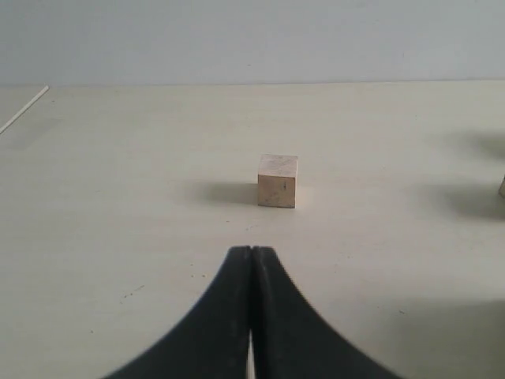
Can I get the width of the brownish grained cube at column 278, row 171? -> 3.7 cm
